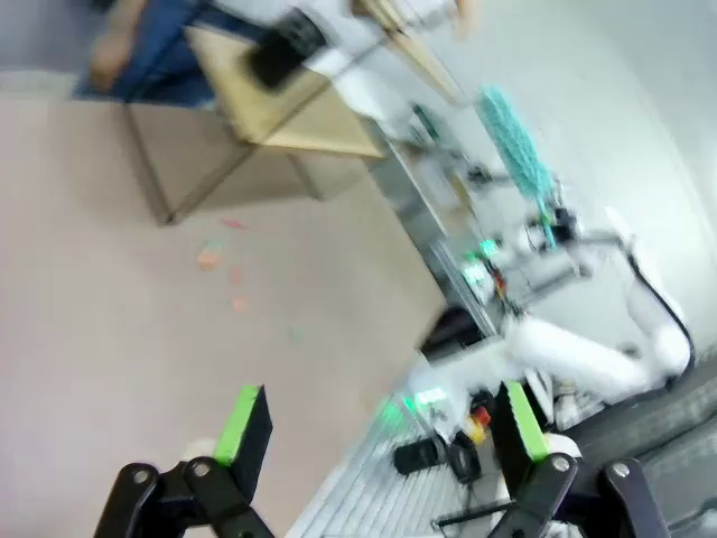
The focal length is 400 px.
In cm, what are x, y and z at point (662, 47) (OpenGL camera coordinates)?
(196.9, 161.2, -180.5)

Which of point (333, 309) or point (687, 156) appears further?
point (687, 156)

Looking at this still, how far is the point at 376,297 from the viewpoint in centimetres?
89.9

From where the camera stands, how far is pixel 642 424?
1.919m

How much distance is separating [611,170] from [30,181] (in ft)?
10.301

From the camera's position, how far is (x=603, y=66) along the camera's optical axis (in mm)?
2192

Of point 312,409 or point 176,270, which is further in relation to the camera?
point 312,409

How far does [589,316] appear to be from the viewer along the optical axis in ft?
11.705

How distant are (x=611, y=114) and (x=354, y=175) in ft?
7.702

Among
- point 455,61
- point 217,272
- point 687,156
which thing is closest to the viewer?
point 217,272

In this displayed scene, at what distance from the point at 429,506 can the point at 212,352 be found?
0.770m

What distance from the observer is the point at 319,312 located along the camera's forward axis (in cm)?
69.0

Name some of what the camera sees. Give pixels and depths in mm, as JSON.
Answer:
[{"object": "shelf", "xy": [286, 107], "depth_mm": 488}]

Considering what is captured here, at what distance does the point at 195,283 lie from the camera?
0.490 metres

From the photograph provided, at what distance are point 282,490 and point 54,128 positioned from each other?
54.0 cm

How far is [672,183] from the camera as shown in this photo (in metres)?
2.270

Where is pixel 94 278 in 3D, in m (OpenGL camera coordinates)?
(-0.291, 0.012, -0.366)

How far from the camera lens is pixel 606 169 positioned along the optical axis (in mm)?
2495
